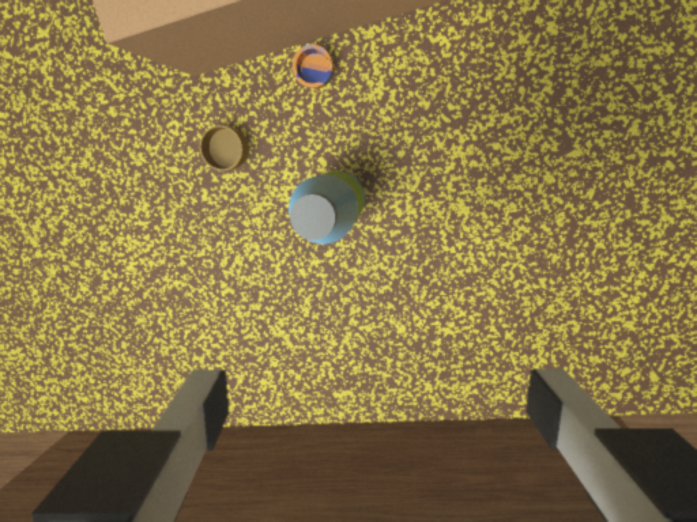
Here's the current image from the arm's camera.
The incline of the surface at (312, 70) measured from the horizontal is 0°.
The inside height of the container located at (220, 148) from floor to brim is 0.7 inches.
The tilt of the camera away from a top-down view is 15°.
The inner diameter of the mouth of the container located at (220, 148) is 1.4 inches.
